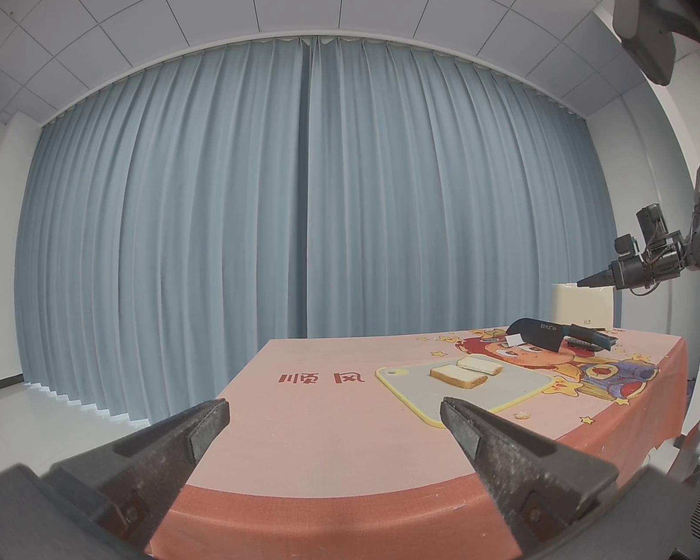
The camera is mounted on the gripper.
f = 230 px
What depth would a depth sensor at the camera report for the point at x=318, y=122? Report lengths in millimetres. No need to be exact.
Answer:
1175
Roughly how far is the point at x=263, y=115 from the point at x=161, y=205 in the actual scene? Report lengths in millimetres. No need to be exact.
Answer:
811
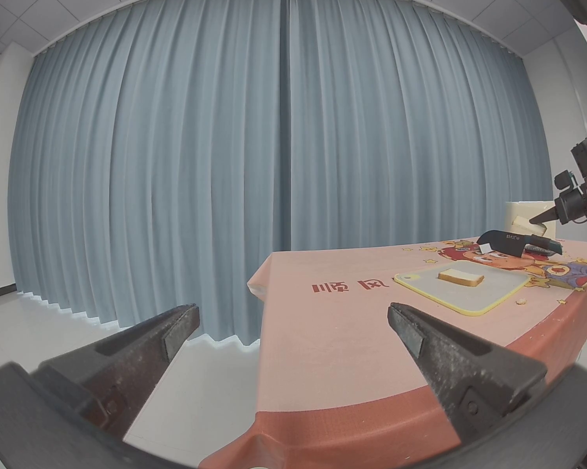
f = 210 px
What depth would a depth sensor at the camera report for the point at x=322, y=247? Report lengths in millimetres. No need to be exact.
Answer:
1192
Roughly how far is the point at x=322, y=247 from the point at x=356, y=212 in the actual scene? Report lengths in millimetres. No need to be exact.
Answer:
290
